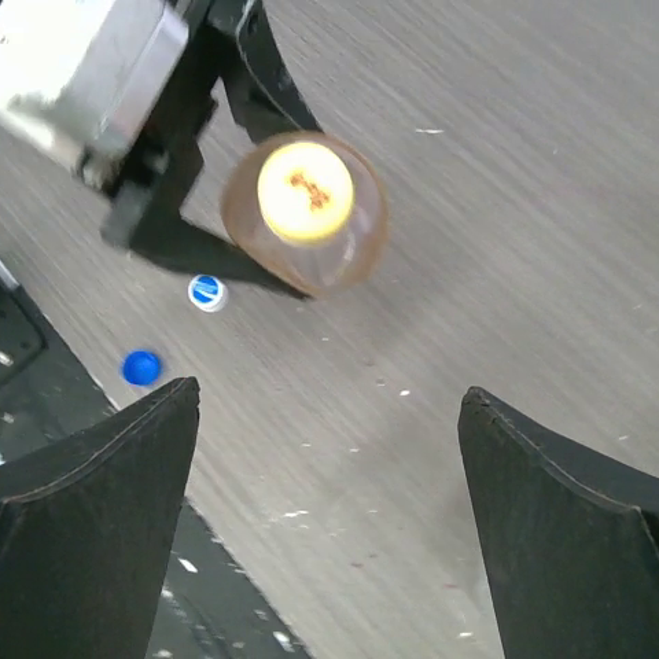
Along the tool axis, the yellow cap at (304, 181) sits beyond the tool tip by 5.8 centimeters.
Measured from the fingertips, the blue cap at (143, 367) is 35.0 centimeters away.
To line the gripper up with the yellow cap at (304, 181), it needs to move 0.7 centimeters left.
